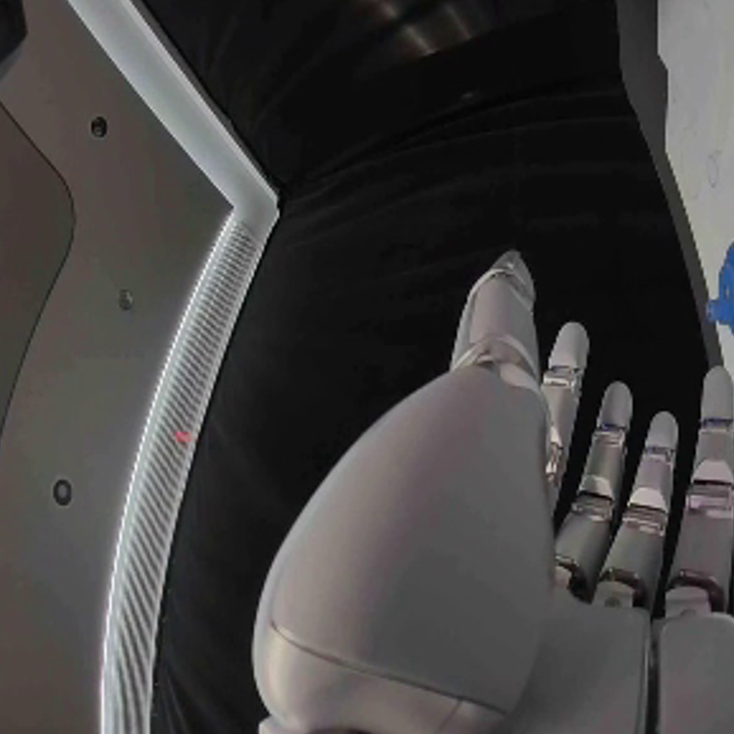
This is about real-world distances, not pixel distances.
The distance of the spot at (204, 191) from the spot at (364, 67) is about 84.5 cm.
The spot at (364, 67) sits 113.3 cm from the camera.
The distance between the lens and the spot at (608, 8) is 62.2 cm.
